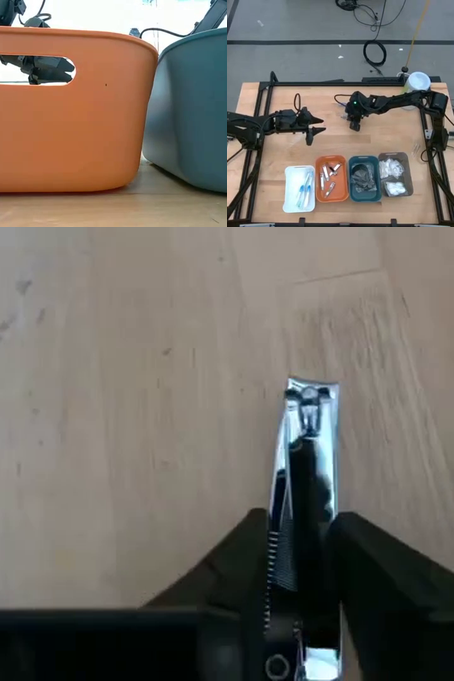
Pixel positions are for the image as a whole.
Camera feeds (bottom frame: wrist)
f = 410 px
The sideways and vertical offset from the gripper's axis to the silvery nail clipper at pixel 304,467 is 0.0 in to the right and 0.8 in up.
